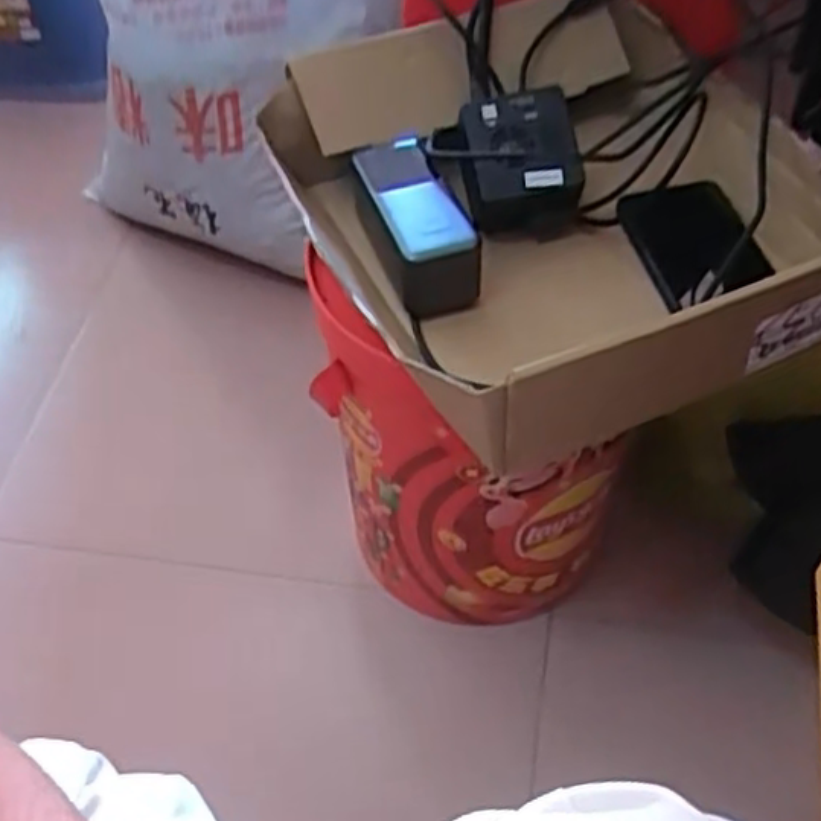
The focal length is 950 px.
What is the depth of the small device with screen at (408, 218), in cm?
67.0
